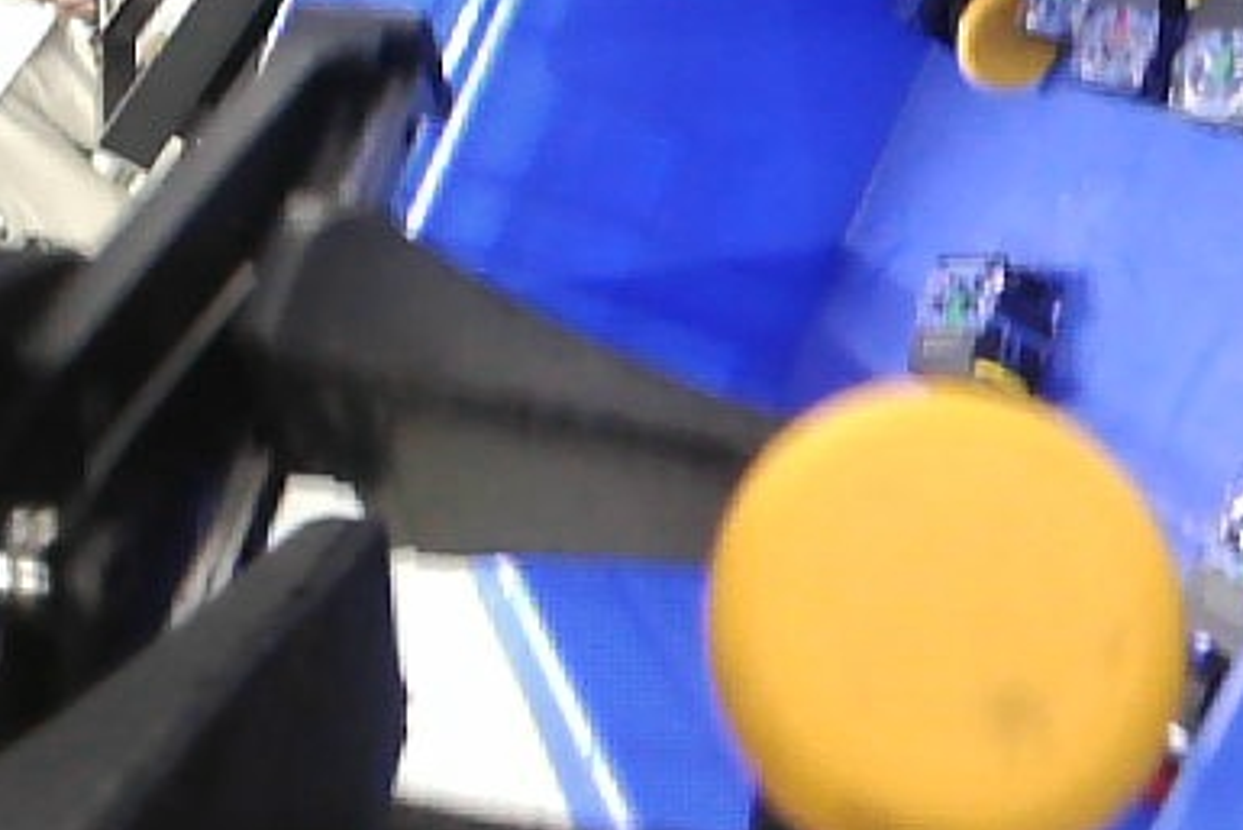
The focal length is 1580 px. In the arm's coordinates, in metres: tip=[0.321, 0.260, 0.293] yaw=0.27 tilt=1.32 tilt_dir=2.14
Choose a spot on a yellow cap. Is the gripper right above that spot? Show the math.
Yellow cap: at (947, 634)
Going straight down, the gripper lands at: (985, 677)
Gap right in the picture ~ -0.002 m
Gap up in the picture ~ 0.004 m
Picture right, in the arm's axes = (cos(yaw), sin(yaw)) = (cos(0.27), sin(0.27)) = (0.964, 0.267)
Picture up, in the arm's axes = (-sin(yaw), cos(yaw)) = (-0.267, 0.964)
Move = gap right * picture right + gap up * picture up = -0.002 * (0.964, 0.267) + 0.004 * (-0.267, 0.964) = (-0.003, 0.003) m
New position = tip + move = (0.321, 0.260) + (-0.003, 0.003) = (0.318, 0.263) m
Length of the move = sqrt((-0.003)**2 + 0.003**2) = 0.004 m
Lined up (within 0.02 m)? 0.004 < 0.02, so yes
